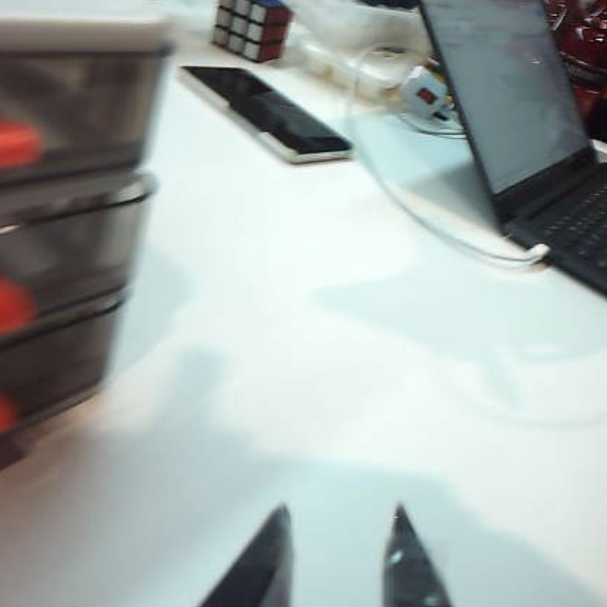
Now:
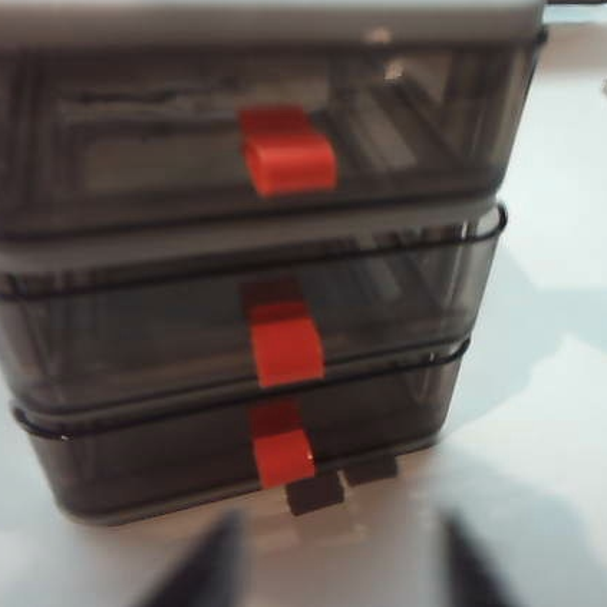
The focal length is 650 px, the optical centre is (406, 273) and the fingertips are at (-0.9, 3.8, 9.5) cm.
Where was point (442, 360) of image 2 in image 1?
[105, 311]
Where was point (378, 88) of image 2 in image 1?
[34, 84]
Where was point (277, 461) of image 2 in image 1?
out of view
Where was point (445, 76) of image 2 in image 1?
[86, 75]
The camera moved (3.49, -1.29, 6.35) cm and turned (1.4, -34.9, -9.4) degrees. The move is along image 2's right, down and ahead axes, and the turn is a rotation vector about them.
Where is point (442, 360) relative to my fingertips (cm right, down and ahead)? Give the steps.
Match in image 1: (105, 311)
Lens distortion: small
Corrected for the turn = (105, 311) rotated by (-1.4, 34.9, 9.4) degrees = (516, 310)
Parallax in x = 516 - 442 = 74 px
Pixels from centre = 516 - 406 = 110 px
Depth = (focal length · move right - pixels from centre · move ahead) / parallax = (650 · 3.49 - 110 · 6.35) / 74 = (2268.5 - 698.5) / 74 = 1570 / 74 = 21.2 cm
Right of the camera = (x - centre x) · depth / focal length = (442 - 406) · 21.2 / 650 = 1.2 cm
Down from the camera = (y - centre y) · depth / focal length = (360 - 273) · 21.2 / 650 = 2.8 cm
Offset = (right, down, depth) - fingertips = (1.2, 2.8, 21.2) - (-0.9, 3.8, 9.5) = (2.1, -1.0, 11.7) cm
Between the fingers? no
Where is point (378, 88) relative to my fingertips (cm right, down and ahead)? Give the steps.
Match in image 1: (34, 84)
Lens distortion: small
Corrected for the turn = (34, 84) rotated by (-1.4, 34.9, 9.4) degrees = (493, 102)
Parallax in x = 493 - 378 = 115 px
Pixels from centre = 493 - 406 = 87 px
Depth = (focal length · move right - pixels from centre · move ahead) / parallax = (650 · 3.49 - 87 · 6.35) / 115 = (2268.5 - 552.45) / 115 = 1716.05 / 115 = 14.9 cm
Right of the camera = (x - centre x) · depth / focal length = (378 - 406) · 14.9 / 650 = -0.6 cm
Down from the camera = (y - centre y) · depth / focal length = (88 - 273) · 14.9 / 650 = -4.2 cm
Offset = (right, down, depth) - fingertips = (-0.6, -4.2, 14.9) - (-0.9, 3.8, 9.5) = (0.3, -8.0, 5.4) cm
Between the fingers? no
